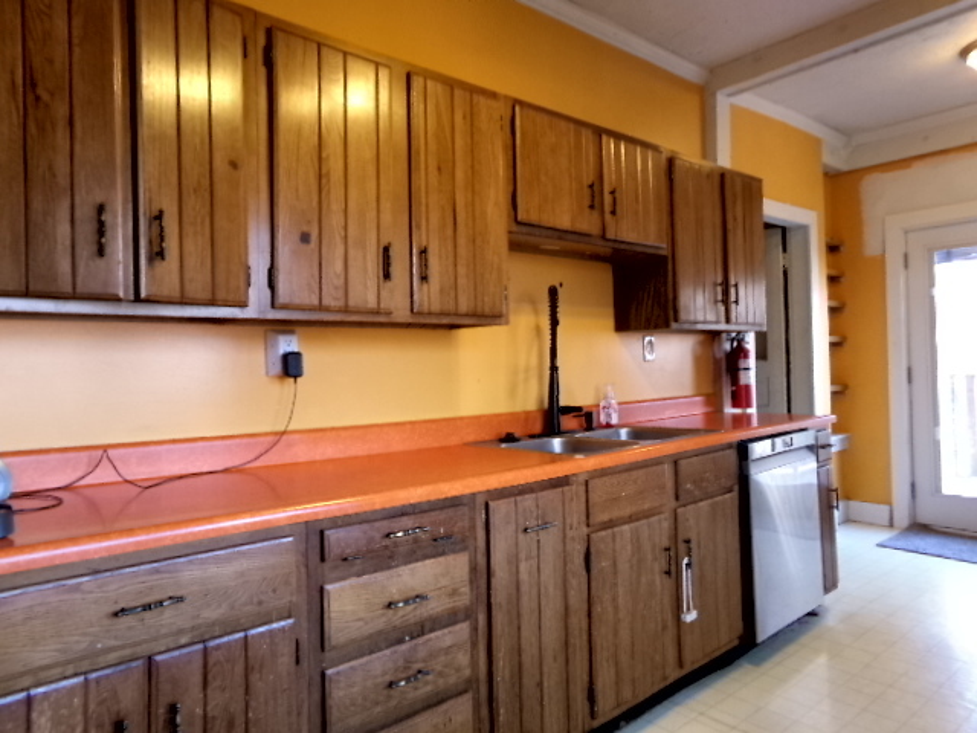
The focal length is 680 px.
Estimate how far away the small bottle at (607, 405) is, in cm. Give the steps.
Edges: (608, 384), (608, 426)
True size: about 18.1 cm
Size in the image = 426 - 384 = 42 px
Distance = focal length * true size / size in the image = 680 * 18.1 / 42 = 293.0 cm
